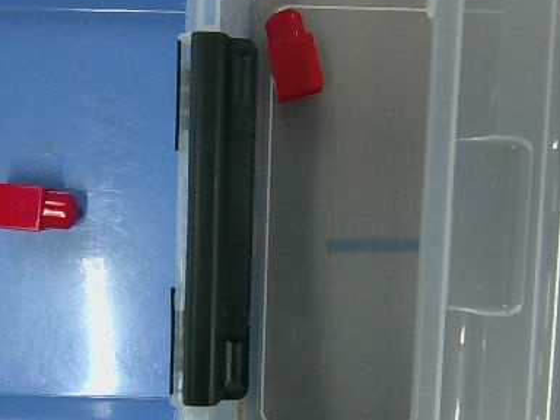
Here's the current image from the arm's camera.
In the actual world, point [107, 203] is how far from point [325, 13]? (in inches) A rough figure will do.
8
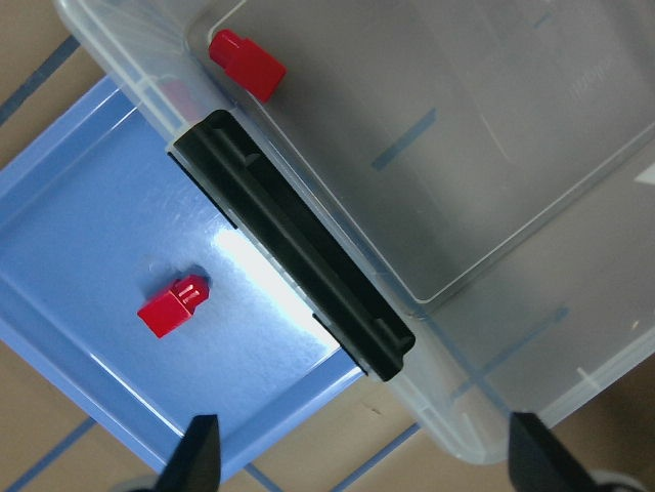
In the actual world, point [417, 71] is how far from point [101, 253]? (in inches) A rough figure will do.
12
